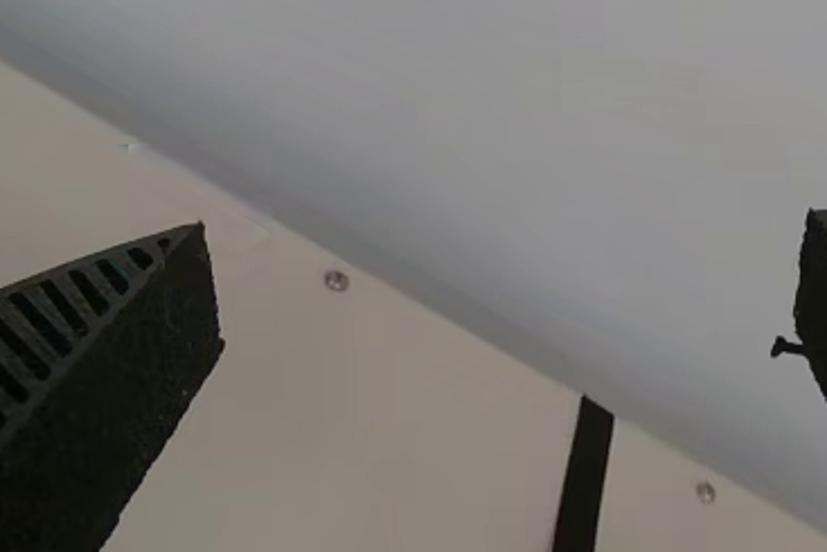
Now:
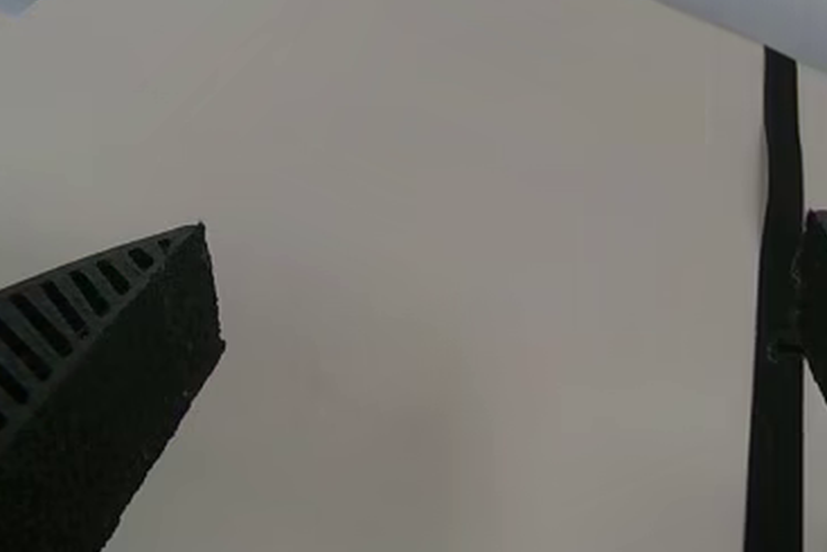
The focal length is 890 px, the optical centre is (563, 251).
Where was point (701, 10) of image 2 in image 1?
[525, 334]
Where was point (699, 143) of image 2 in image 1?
out of view
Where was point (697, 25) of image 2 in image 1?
[511, 369]
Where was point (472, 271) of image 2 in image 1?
out of view
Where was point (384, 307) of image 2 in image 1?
out of view
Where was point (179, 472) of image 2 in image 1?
out of view
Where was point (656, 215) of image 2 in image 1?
out of view
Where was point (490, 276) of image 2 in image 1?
out of view
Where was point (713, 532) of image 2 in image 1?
out of view
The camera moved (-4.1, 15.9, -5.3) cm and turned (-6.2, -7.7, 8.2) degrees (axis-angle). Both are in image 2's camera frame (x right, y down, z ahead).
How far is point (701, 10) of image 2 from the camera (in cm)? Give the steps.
Same point in image 1: (525, 334)
Lens distortion: small
Corrected for the turn = (525, 334) rotated by (6.2, 7.7, -8.2) degrees = (650, 234)
Disparity in y = 234 − 10 = 224 px
Pixels from centre = 234 − 251 = -17 px
Depth = (focal length × move down − pixels from centre × move ahead) ÷ disparity = (890 × 15.9 − (-17) × (-5.3)) ÷ 224 = (14151 − 90.1) ÷ 224 = 14060.9 ÷ 224 = 62.8 cm
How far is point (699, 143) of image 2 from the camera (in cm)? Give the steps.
Same point in image 1: out of view, so can't triangulate
Depth ≈ 49.0 cm
